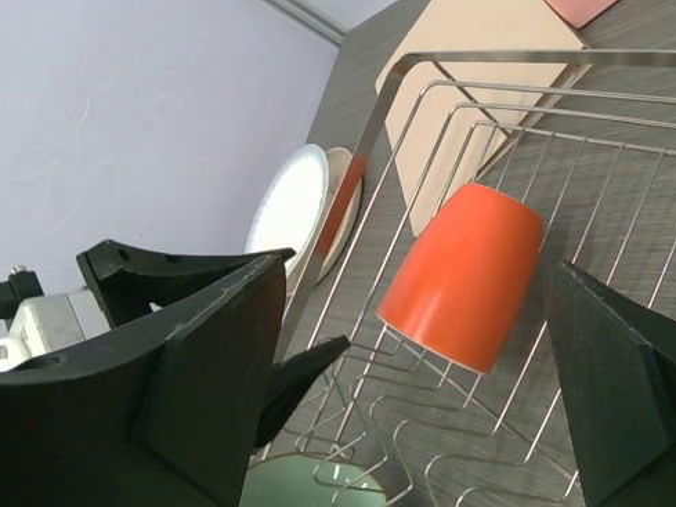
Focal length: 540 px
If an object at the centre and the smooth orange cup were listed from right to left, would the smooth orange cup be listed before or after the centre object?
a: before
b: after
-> a
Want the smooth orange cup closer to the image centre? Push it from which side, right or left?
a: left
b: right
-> b
